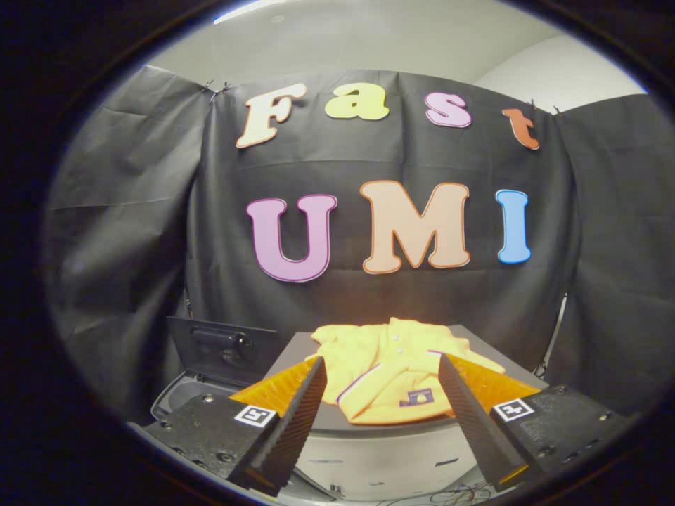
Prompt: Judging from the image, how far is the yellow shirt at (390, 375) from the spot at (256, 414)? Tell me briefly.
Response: Looks like 220mm.

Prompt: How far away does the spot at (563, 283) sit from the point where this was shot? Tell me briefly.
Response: 588mm or so.

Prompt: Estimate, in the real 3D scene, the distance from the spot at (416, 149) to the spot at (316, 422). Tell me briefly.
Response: Roughly 774mm.

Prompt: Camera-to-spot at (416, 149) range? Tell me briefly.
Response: 620mm.

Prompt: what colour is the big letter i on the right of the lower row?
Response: the letter i is blue.

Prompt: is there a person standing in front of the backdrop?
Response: no, there's nobody in front of the backdrop.

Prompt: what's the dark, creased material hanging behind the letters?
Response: a black cloth backdrop

